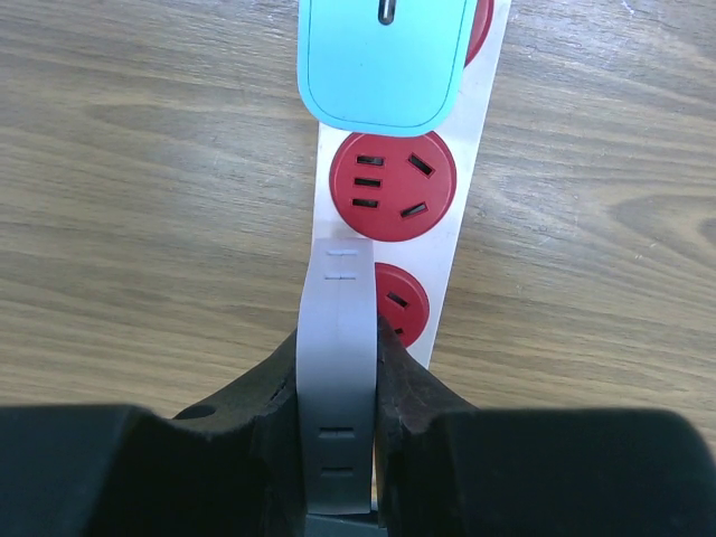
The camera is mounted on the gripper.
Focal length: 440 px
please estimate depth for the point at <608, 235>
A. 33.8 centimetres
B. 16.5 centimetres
B
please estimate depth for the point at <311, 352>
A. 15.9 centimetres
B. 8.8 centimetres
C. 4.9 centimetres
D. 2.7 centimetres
B
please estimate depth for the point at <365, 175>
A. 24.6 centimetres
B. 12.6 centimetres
B
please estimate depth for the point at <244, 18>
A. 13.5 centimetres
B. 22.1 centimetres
A
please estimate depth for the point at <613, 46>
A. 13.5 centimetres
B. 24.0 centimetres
A
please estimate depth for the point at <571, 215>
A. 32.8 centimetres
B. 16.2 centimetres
B
